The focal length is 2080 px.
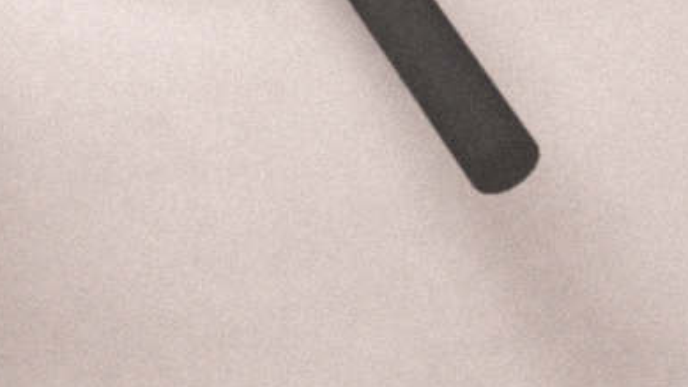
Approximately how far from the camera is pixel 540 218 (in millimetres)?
667

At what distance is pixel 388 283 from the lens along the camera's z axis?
64.9 cm

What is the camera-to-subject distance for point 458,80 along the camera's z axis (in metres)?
0.606

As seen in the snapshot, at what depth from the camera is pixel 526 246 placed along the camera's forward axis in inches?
26.03

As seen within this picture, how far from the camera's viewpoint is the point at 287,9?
70.2cm

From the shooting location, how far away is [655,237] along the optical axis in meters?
0.667
